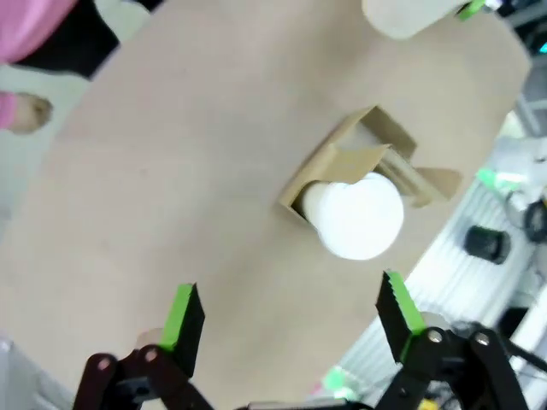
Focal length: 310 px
Q: please estimate depth for the carrier near (342, 157)
[inches] Roughly is fine.
A: 13 in.
Q: how far away is the spot at pixel (232, 129) from the camera in this shot
[inches] Roughly is fine.
A: 17 in.
Q: depth of the spot at pixel (464, 69)
[inches] Roughly is fine.
A: 19 in.
Q: I'd like to know which is nearer the camera: the spot at pixel (393, 328) or the spot at pixel (282, 41).
A: The spot at pixel (393, 328).
Q: ok so the spot at pixel (326, 277) and the spot at pixel (397, 328), which one is further away from the camera in this shot
A: The spot at pixel (326, 277).
Q: Please determine how far apart the spot at pixel (499, 148) and the carrier near (342, 157) are. [inches] Roughly is fine.
A: 24 in.
Q: Taking depth into account, what's the distance between the spot at pixel (393, 328) and the spot at pixel (464, 69) (inches)? Roughly is fine.
A: 23 in.
Q: From this vantage point, how far off is the spot at pixel (499, 148) (inches)? Roughly is fine.
A: 26 in.
